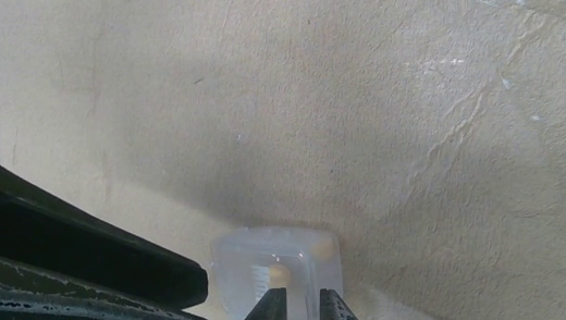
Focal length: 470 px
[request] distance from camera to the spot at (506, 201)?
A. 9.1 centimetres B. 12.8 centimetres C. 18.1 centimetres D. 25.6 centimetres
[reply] B. 12.8 centimetres
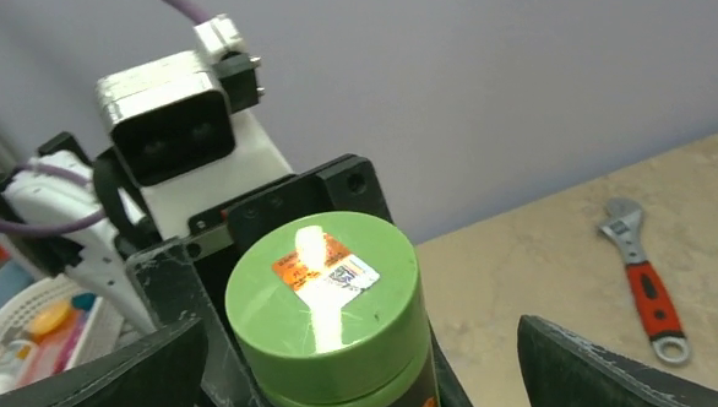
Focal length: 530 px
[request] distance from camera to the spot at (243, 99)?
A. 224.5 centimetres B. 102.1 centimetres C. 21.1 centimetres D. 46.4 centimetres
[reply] C. 21.1 centimetres
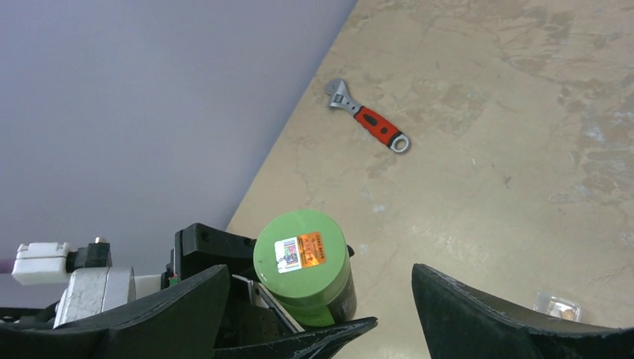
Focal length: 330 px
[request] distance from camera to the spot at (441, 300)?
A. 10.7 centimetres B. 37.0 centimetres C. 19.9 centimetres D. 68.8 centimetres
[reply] A. 10.7 centimetres
